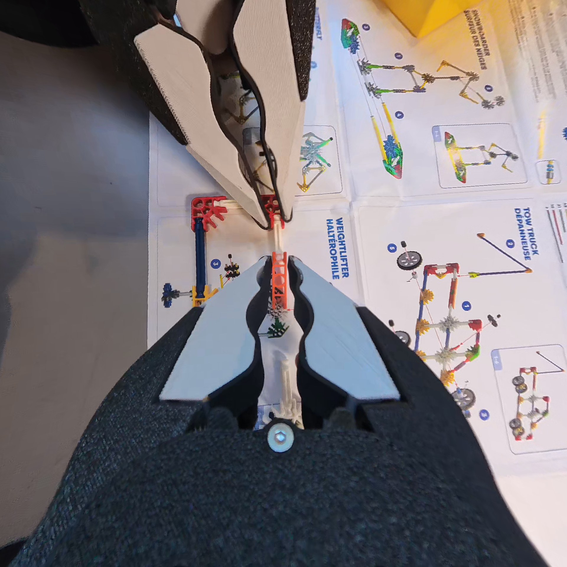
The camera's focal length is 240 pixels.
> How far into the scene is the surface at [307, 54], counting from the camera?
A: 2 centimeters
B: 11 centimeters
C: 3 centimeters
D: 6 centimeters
B
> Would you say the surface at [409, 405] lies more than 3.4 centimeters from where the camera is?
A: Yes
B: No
A
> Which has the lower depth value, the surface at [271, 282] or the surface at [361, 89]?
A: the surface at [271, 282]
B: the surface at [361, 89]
A
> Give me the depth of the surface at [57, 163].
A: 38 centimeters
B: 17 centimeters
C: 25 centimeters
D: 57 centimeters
B
